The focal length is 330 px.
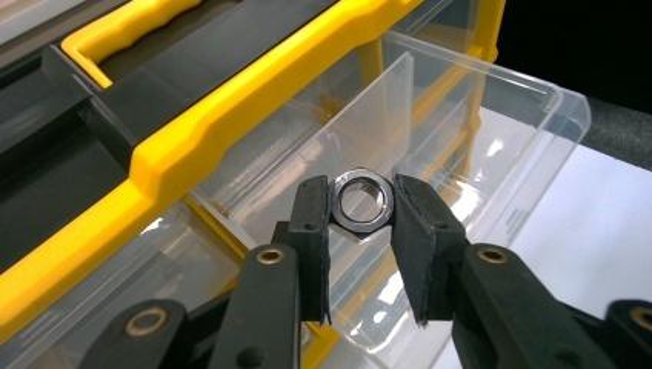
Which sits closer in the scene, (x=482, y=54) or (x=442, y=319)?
(x=442, y=319)

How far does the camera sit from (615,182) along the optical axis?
0.398 m

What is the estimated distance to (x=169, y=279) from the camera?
0.152 metres

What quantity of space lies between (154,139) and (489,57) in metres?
0.261

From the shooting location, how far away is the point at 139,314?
58mm

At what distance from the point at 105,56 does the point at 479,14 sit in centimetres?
24.9

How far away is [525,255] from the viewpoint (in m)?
0.372

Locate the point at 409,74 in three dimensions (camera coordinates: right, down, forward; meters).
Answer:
(0.041, -0.054, 0.164)

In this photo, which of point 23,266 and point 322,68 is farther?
point 322,68

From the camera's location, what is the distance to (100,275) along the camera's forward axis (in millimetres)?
113

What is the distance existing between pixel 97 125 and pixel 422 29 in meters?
0.182

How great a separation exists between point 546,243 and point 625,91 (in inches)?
37.52

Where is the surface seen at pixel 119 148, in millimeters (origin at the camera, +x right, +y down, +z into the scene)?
(-76, -13, 121)

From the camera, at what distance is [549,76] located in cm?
110.3

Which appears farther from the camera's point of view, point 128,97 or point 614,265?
point 614,265

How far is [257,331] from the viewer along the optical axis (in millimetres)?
51

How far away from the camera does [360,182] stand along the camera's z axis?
0.103 meters
